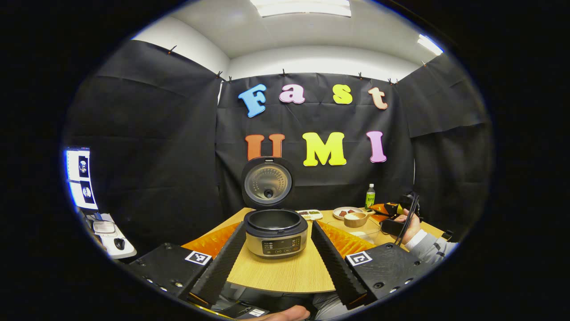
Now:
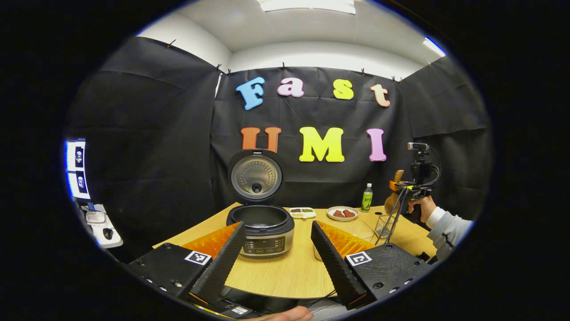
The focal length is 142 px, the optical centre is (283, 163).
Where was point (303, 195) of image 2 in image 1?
[310, 198]
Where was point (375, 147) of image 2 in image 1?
[375, 149]
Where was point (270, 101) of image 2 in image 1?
[272, 108]
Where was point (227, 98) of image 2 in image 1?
[229, 105]
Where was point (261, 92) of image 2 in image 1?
[263, 100]
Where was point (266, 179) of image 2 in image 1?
[277, 185]
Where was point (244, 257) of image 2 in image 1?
[260, 258]
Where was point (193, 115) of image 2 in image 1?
[198, 123]
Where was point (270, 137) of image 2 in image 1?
[274, 144]
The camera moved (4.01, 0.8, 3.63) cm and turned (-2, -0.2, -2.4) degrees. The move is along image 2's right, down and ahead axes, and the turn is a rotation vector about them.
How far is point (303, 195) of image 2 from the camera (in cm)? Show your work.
In image 1: (310, 198)
Lens distortion: too large to triangulate
Depth by eye ≈ 97.8 cm
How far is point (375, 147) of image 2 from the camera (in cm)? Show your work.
In image 1: (375, 149)
Lens distortion: too large to triangulate
Depth by eye ≈ 88.8 cm
